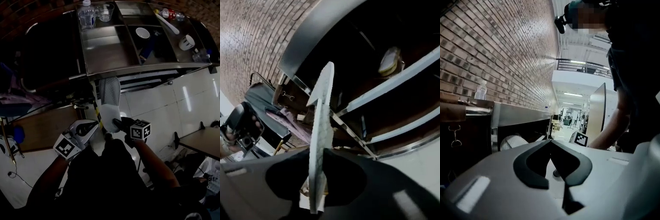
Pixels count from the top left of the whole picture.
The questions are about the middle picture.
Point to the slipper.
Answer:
[389,62]

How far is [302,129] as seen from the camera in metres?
0.596

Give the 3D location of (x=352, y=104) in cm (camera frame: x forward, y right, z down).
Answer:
(29.2, 8.9, -2.1)

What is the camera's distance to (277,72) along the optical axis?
2.174 ft

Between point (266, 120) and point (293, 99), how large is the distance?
0.360 m

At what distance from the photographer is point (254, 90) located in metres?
0.478

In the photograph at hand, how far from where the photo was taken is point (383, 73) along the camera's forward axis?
25.4 cm

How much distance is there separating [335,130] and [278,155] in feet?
1.189

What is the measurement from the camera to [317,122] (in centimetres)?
9.9

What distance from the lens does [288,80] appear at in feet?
0.877

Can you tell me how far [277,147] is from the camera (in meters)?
0.671

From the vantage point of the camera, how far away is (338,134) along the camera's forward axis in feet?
1.405

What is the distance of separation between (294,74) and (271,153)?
2.682 m

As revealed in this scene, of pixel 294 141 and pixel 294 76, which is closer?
pixel 294 76

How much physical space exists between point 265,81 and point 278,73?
220 millimetres

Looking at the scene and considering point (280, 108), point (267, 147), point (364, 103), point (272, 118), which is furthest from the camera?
point (267, 147)

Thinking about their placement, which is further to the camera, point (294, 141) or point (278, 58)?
point (294, 141)

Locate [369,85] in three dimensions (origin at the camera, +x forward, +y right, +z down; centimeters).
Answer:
(28.9, 16.1, -10.0)
